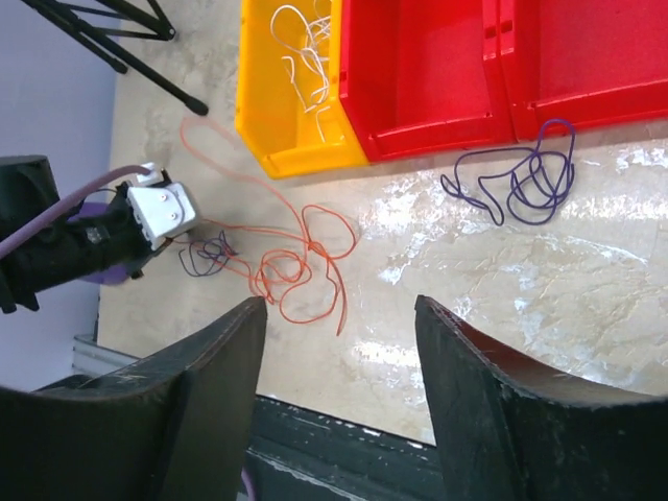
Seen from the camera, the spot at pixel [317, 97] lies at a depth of 427 millimeters.
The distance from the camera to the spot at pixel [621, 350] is 270 millimeters.
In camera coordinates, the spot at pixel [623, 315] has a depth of 270 millimeters.
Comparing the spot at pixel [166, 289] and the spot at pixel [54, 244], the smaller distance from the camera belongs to the spot at pixel [54, 244].
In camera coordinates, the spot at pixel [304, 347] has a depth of 425 millimeters.
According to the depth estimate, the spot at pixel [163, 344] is 568 millimeters from the camera.
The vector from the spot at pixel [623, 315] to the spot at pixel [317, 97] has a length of 335 millimeters.
